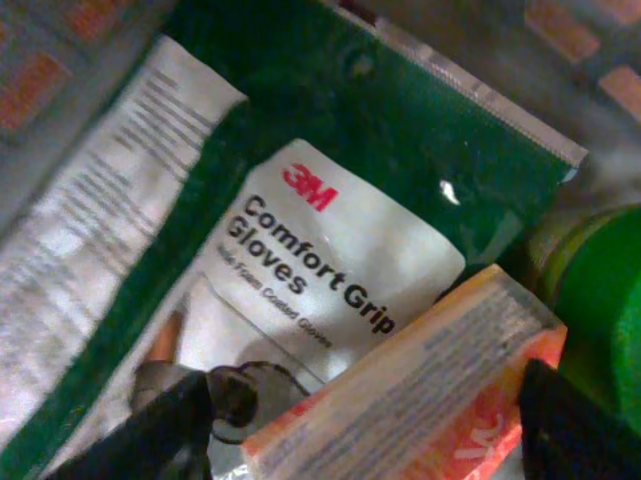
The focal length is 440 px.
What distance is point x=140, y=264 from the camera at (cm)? 14.1cm.
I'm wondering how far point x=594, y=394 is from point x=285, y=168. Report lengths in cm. 9.6cm.
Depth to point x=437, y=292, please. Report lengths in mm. 115mm.
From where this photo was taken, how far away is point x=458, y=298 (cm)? 10.1cm.
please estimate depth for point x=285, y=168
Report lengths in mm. 128mm.
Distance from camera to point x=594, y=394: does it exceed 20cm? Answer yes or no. No.
